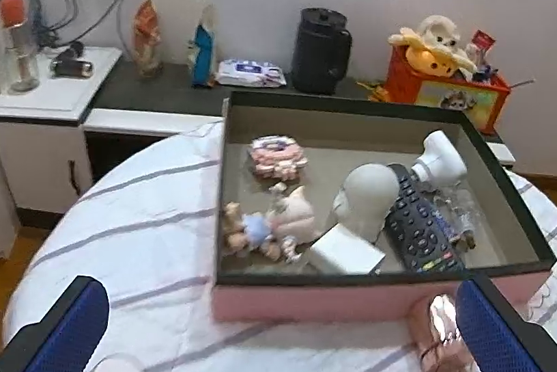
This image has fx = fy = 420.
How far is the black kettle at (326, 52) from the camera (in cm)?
117.2
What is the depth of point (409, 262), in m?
0.345
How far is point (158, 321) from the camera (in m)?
0.286
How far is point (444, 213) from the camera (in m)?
0.394
